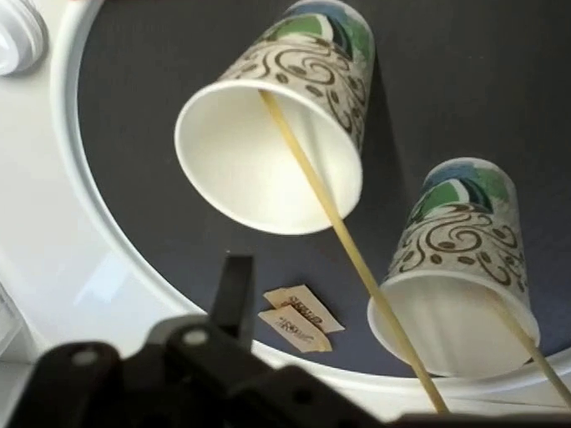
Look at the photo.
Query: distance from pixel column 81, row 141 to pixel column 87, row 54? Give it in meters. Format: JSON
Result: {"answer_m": 0.082}
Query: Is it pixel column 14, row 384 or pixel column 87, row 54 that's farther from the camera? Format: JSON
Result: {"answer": "pixel column 14, row 384"}
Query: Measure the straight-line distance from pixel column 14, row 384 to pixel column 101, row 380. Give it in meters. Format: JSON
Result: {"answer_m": 0.805}
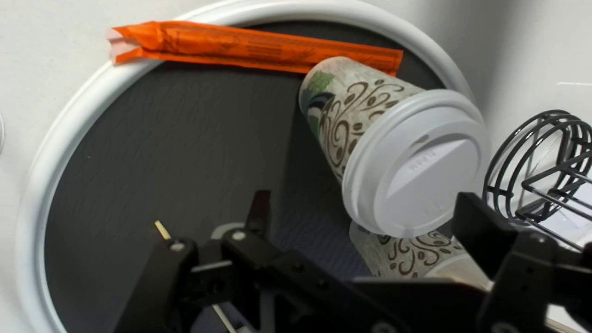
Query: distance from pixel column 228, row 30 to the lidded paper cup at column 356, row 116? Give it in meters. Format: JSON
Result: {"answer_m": 0.105}
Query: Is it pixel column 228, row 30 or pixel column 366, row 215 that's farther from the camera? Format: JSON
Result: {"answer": "pixel column 228, row 30"}
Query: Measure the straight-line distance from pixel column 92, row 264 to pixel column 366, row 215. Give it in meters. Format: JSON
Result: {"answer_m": 0.224}
